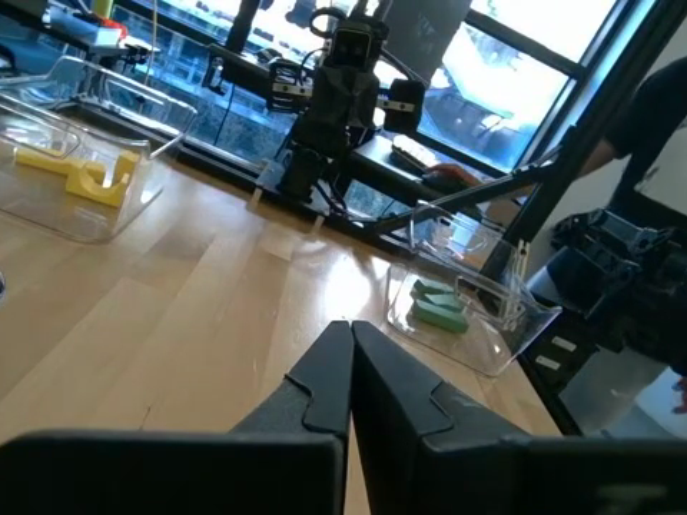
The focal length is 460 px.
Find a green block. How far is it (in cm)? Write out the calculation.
Position in the image: (428, 314)
Opposite edges: (412, 308), (466, 326)
Size in the image = √((466 − 412)² + (326 − 308)²) = 57 px
Physical size ≈ 7.7 cm
Distance from the camera = focal length × physical size ÷ size in the image = 460 × 7.7 ÷ 57 = 62.1 cm
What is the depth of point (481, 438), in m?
0.057
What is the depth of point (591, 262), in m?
0.868
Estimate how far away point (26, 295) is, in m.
0.339
